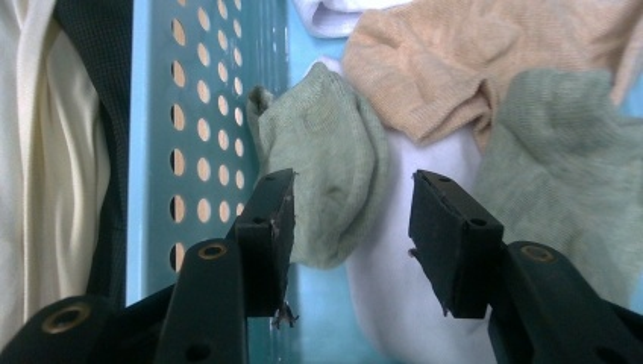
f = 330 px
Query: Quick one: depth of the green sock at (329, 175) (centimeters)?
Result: Estimated at 11.0 cm.
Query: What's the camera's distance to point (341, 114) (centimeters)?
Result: Its depth is about 11.2 cm.
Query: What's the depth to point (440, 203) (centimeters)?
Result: Its depth is about 8.2 cm.
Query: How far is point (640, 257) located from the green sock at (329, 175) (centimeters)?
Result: Just about 12.0 cm.
